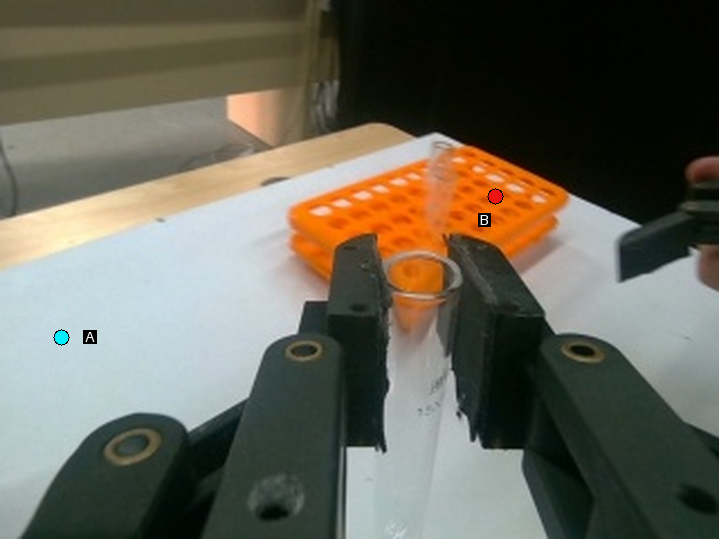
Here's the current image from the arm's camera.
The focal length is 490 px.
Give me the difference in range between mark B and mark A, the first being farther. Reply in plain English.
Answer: In this image, mark B is behind mark A by roughly 0.122 meters.
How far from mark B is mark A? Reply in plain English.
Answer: In the real scene, mark A and mark B are separated by 0.346 meters, point to point.
